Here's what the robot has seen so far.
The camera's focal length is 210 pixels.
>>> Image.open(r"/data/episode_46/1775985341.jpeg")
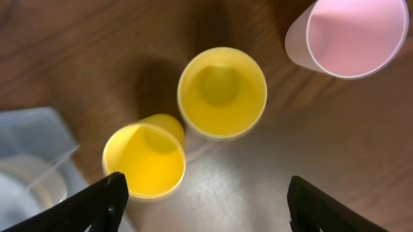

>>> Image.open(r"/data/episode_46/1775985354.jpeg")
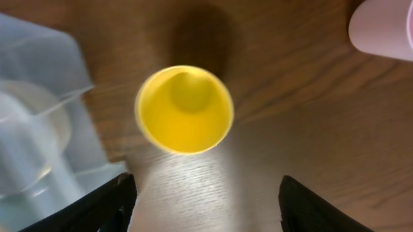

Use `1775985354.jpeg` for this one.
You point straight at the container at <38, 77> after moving 0.19 meters left and 0.01 meters up.
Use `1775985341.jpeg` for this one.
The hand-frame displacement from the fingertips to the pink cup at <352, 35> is 0.15 meters right, 0.06 meters up and 0.15 meters forward.
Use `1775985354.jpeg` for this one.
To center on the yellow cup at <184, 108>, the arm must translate left.
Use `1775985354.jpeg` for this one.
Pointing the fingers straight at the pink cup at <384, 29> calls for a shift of 0.15 meters right and 0.06 meters up.
